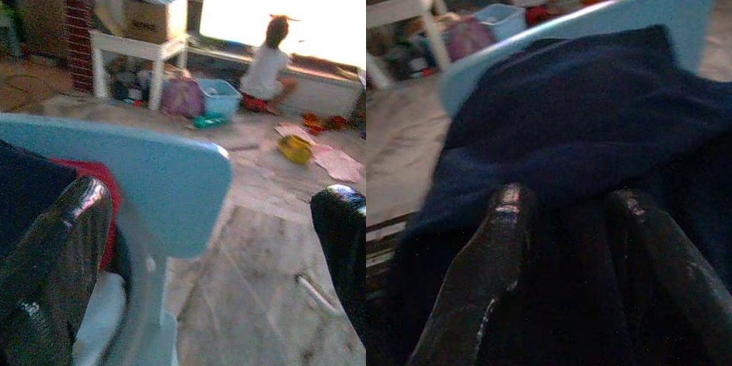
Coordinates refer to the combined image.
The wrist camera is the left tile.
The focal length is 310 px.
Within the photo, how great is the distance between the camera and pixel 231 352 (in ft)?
2.713

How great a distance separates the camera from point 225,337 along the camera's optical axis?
0.855 meters

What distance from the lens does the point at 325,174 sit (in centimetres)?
155.0

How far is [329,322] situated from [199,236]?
2.348 ft

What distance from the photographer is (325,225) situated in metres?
0.094

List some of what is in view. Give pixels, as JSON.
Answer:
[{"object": "person", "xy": [268, 65]}]

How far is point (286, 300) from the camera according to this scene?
96.1cm

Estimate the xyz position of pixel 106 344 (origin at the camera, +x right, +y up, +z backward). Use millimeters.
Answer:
(-56, -119, -229)

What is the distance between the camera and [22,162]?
0.911 ft

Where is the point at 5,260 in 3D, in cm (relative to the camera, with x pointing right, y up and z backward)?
(-3.5, -1.5, -6.1)

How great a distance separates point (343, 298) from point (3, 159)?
0.926 feet

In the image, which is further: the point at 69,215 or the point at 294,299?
the point at 294,299

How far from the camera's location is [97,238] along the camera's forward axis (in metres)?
0.090

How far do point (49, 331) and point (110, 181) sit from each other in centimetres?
32.1

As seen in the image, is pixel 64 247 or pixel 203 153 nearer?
pixel 64 247

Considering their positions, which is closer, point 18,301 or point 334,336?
point 18,301

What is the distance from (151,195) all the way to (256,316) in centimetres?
67.3

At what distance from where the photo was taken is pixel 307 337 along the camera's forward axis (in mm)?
875
